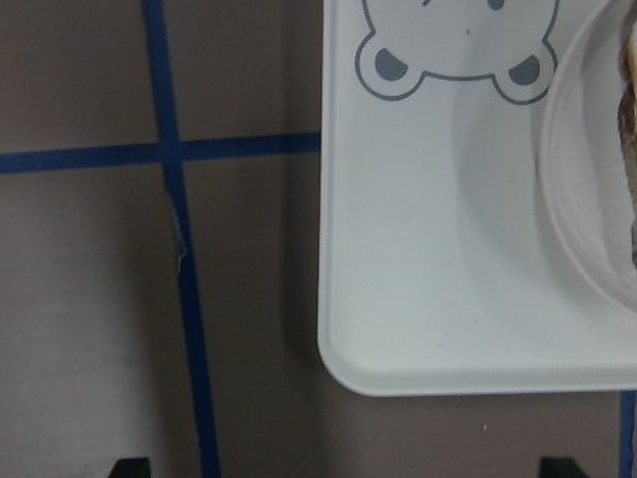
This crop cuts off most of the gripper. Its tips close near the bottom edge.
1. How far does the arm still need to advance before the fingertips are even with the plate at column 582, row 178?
189mm.
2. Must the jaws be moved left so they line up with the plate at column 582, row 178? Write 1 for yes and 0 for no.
0
